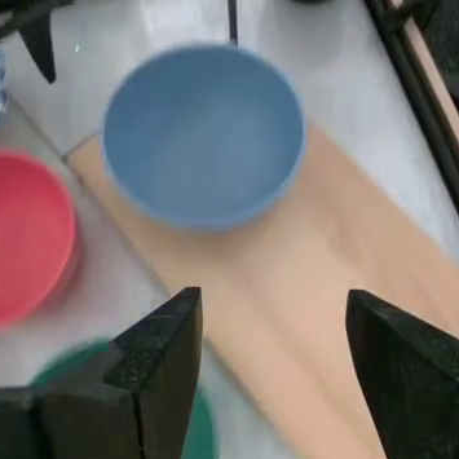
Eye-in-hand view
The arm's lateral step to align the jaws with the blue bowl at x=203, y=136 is 4.0 cm to the left.
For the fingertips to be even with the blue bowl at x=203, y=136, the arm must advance 27.1 cm.
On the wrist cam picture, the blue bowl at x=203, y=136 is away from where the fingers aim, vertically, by 0.8 cm up.
